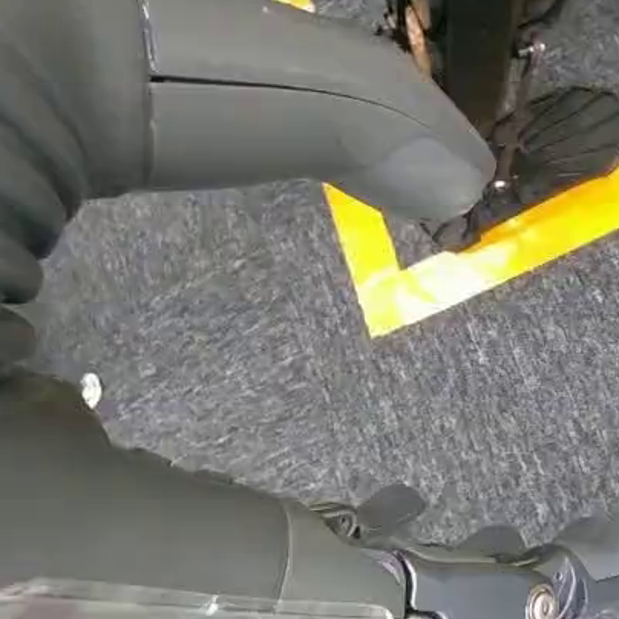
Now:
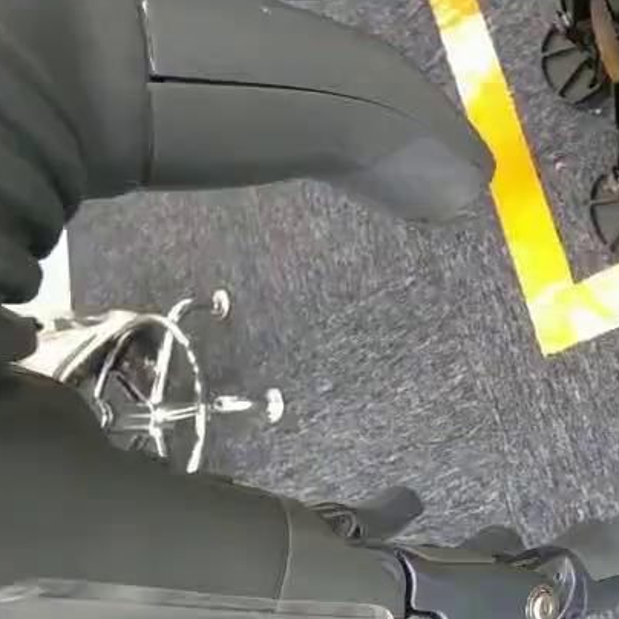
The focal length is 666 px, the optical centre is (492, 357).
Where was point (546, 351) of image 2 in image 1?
[373, 334]
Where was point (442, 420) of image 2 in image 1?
[272, 401]
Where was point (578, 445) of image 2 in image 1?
[404, 421]
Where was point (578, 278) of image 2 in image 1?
[404, 265]
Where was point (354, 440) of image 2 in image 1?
[181, 424]
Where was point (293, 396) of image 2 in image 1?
[112, 380]
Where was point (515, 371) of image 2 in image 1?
[344, 353]
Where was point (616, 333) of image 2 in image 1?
[438, 316]
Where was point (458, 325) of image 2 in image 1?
[288, 308]
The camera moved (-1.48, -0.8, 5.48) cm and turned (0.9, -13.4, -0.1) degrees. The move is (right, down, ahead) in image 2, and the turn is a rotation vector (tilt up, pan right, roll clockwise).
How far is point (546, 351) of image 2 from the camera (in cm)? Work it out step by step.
Same point in image 1: (373, 334)
Lens distortion: small
Corrected for the turn = (373, 334) rotated by (-0.9, 13.4, 0.1) degrees = (530, 345)
Shift in x = 530 - 546 = -16 px
Pixels from centre = 530 - 492 = 38 px
Depth = (focal length × move right - pixels from centre × move ahead) / shift = (666 × (-1.48) - 38 × 5.48) / (-16) = (-985.68 - 208.24) / (-16) = -1193.92 / (-16) = 74.6 cm
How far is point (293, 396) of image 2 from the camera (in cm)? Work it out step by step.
Same point in image 1: (112, 380)
Lens distortion: small
Corrected for the turn = (112, 380) rotated by (-0.9, 13.4, 0.1) degrees = (297, 387)
Shift in y = 387 - 396 = -9 px, too small to triangulate
Depth ≈ 97.4 cm
